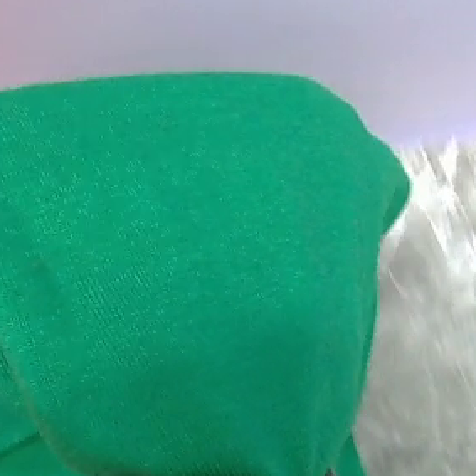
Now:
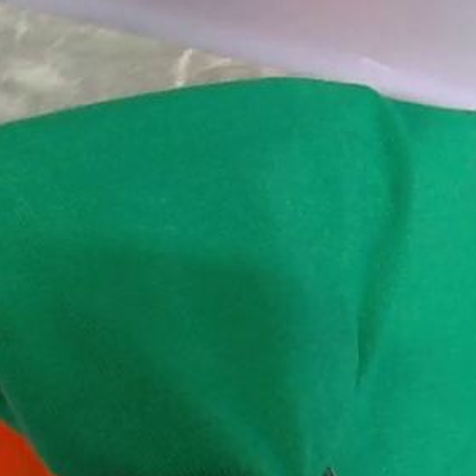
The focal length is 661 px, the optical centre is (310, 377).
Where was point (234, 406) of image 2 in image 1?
moved
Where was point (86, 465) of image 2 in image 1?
moved
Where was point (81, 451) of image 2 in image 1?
moved
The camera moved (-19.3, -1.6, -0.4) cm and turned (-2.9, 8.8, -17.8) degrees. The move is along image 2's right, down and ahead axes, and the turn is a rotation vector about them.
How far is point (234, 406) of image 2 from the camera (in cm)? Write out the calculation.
In image 1: it moved, so can't triangulate
Depth by eye: about 13.0 cm
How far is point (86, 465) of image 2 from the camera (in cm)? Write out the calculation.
In image 1: it moved, so can't triangulate
Depth by eye: about 12.5 cm
